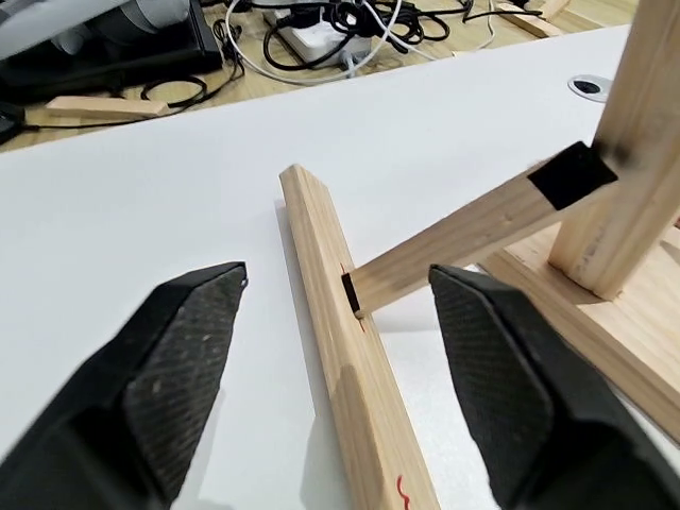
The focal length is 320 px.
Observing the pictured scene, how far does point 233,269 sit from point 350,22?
0.437m

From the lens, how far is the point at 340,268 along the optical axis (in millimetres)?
197

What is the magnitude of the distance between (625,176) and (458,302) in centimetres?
11.2

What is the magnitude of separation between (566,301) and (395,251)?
0.100 metres

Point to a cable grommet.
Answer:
(588, 85)

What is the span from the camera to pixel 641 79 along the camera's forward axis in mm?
110

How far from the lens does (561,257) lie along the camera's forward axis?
0.182 meters

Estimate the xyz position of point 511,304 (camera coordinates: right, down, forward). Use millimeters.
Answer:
(36, 8, 66)

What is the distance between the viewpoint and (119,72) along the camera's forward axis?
371 millimetres

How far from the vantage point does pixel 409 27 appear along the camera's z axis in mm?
464

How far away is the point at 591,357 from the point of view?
0.586 feet

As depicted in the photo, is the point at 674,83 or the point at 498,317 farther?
the point at 674,83

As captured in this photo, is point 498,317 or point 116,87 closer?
point 498,317

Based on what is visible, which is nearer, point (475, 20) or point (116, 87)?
point (116, 87)

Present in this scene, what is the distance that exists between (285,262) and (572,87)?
38.5cm

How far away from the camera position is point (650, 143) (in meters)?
0.119

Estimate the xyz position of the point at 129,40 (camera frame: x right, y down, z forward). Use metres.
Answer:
(-0.244, -0.259, 0.374)

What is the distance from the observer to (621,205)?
0.141 meters
